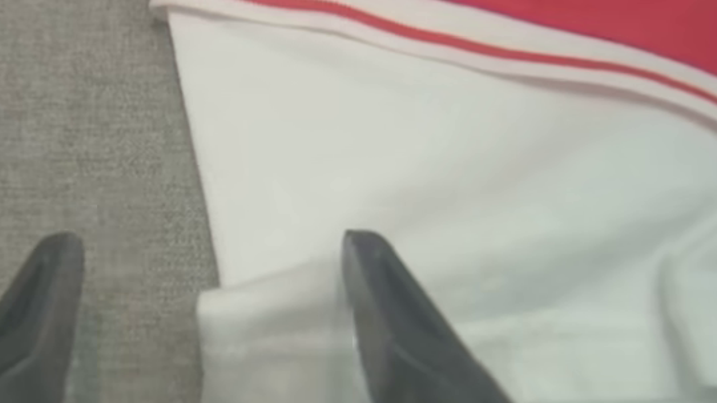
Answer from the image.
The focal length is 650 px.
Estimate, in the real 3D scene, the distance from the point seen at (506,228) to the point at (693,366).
Around 0.043 metres.
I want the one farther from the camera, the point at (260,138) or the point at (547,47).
The point at (547,47) lies farther out.
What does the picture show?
A close-up of white fabric with a red-striped edge and a red area beyond it, lying on a grey woven surface, with two dark gripper fingers at the bottom.
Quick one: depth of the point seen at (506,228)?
Depth: 0.132 metres.
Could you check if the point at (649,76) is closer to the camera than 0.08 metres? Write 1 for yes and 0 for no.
0
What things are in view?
White and red fabric, a grey woven surface and two dark gripper fingers.
